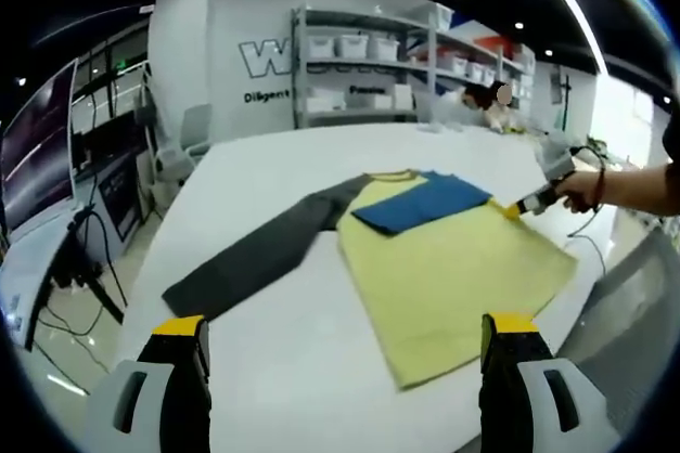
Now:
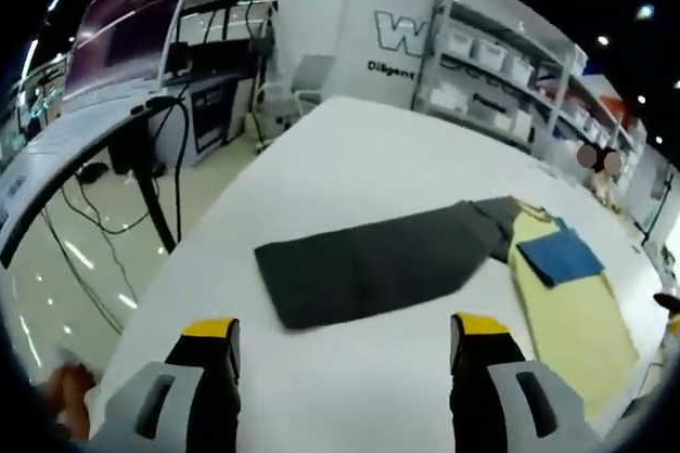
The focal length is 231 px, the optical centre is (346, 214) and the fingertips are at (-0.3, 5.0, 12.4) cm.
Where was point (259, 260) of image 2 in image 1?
[167, 301]
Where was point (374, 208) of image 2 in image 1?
[244, 228]
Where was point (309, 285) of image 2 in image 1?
[200, 300]
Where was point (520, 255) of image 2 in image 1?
[354, 219]
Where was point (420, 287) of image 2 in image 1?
[270, 274]
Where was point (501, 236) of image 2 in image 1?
[332, 210]
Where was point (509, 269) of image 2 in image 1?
[337, 235]
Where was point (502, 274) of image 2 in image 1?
[332, 241]
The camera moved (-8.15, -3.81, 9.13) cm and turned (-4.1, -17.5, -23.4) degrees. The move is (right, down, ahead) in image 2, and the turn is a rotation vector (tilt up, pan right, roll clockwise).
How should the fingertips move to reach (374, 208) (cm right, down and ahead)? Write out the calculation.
Same point in image 1: (244, 228)
Lens distortion: too large to triangulate
Estimated depth: about 28.4 cm
Right of the camera = (x - centre x) * depth / focal length = (374 - 346) * 28.4 / 231 = 3.4 cm
Down from the camera = (y - centre y) * depth / focal length = (208 - 214) * 28.4 / 231 = -0.7 cm
Offset = (right, down, depth) - fingertips = (3.4, -0.7, 28.4) - (-0.3, 5.0, 12.4) = (3.7, -5.7, 16.0) cm
Between the fingers? no
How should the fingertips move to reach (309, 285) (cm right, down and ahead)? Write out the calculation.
Same point in image 1: (200, 300)
Lens distortion: noticeable, but triangulation still works here
Without the rotation = (200, 300) rotated by (4.1, 17.5, 23.4) degrees = (270, 230)
Shift in y = 230 - 285 = -55 px
Pixels from centre = 230 - 214 = 16 px
Depth = (focal length * move down - pixels from centre * move ahead) / shift = (231 * (-3.81) - 16 * 9.13) / (-55) = (-880.11 - 146.08) / (-55) = -1026.19 / (-55) = 18.7 cm
Right of the camera: about -3.1 cm
Down from the camera: about 6.0 cm
Offset = (right, down, depth) - fingertips = (-3.1, 6.0, 18.7) - (-0.3, 5.0, 12.4) = (-2.8, 1.0, 6.3) cm
Between the fingers? no
